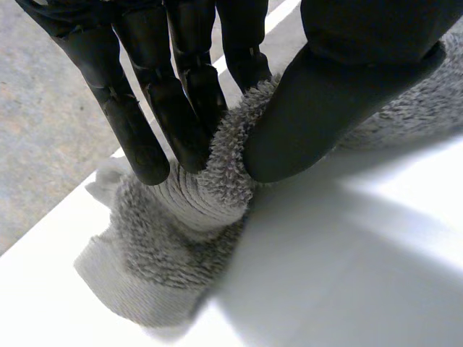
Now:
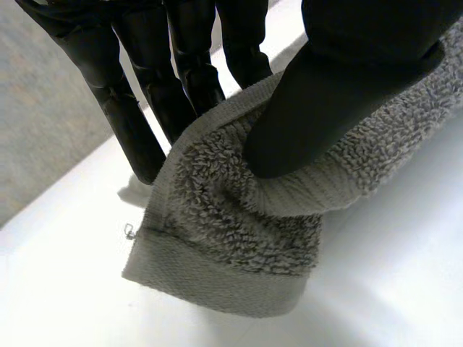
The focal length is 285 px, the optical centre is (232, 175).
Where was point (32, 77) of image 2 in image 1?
[16, 104]
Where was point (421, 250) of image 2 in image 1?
out of view
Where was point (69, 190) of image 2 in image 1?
[55, 222]
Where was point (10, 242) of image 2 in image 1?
out of view
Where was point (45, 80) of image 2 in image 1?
[30, 106]
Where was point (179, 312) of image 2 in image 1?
out of view
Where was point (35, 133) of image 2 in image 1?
[22, 162]
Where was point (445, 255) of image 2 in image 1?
out of view
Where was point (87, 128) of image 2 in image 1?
[78, 154]
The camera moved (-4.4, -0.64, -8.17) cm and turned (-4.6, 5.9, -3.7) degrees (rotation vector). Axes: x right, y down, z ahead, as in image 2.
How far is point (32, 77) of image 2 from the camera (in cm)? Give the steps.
Same point in image 1: (16, 104)
Lens distortion: small
With the camera's turn undone = (16, 104) rotated by (4.6, -5.9, 3.7) degrees = (-35, 55)
Disparity in x = -35 - 32 = -67 px
Pixels from centre = -35 - 232 = -267 px
Depth = (focal length * move right - pixels from centre * move ahead) / disparity = (285 * (-4.4) - (-267) * (-8.17)) / (-67) = (-1254 - 2181.39) / (-67) = -3435.39 / (-67) = 51.3 cm
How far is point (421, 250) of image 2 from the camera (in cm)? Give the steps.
Same point in image 1: out of view, so can't triangulate
Depth: about 23.3 cm
